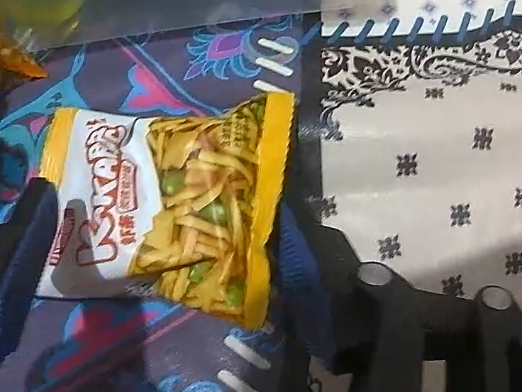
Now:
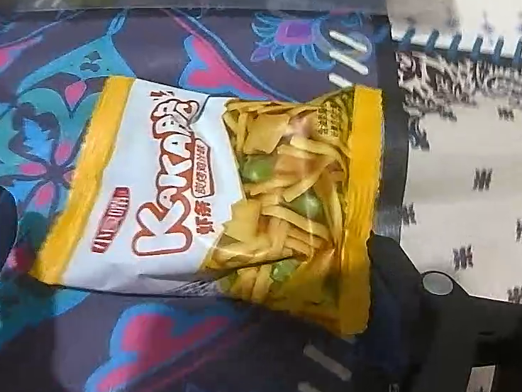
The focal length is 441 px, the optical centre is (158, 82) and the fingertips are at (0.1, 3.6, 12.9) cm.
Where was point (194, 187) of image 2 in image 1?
[118, 204]
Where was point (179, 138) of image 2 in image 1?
[106, 162]
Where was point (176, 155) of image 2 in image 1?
[103, 178]
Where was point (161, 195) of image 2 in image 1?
[94, 213]
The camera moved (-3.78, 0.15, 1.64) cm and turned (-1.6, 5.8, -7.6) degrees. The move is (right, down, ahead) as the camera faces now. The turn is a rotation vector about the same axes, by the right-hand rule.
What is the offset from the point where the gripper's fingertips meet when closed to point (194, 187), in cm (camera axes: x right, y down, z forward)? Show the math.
Match in image 1: (118, 204)
Lens distortion: small
With the camera's turn undone = (118, 204) rotated by (1.6, -5.8, 7.6) degrees = (58, 183)
Disparity in x = 58 - 194 = -136 px
Pixels from centre = 58 - 158 = -100 px
Depth = (focal length * move right - pixels from centre * move ahead) / disparity = (441 * (-3.78) - (-100) * 1.64) / (-136) = (-1666.98 - (-164)) / (-136) = -1502.98 / (-136) = 11.1 cm
Right of the camera = (x - centre x) * depth / focal length = (194 - 158) * 11.1 / 441 = 0.9 cm
Down from the camera = (y - centre y) * depth / focal length = (187 - 82) * 11.1 / 441 = 2.6 cm
Offset = (right, down, depth) - fingertips = (0.9, 2.6, 11.1) - (0.1, 3.6, 12.9) = (0.8, -1.0, -1.8) cm
Is that point where the fingertips would close? maybe
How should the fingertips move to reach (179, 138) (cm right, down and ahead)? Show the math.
Match in image 1: (106, 162)
Lens distortion: small
With the camera's turn undone = (106, 162) rotated by (1.6, -5.8, 7.6) degrees = (51, 140)
Disparity in x = 51 - 179 = -128 px
Pixels from centre = 51 - 158 = -107 px
Depth = (focal length * move right - pixels from centre * move ahead) / disparity = (441 * (-3.78) - (-107) * 1.64) / (-128) = (-1666.98 - (-175.48)) / (-128) = -1491.5 / (-128) = 11.7 cm
Right of the camera = (x - centre x) * depth / focal length = (179 - 158) * 11.7 / 441 = 0.6 cm
Down from the camera = (y - centre y) * depth / focal length = (138 - 82) * 11.7 / 441 = 1.5 cm
Offset = (right, down, depth) - fingertips = (0.6, 1.5, 11.7) - (0.1, 3.6, 12.9) = (0.5, -2.1, -1.2) cm
Is that point where the fingertips would close? no
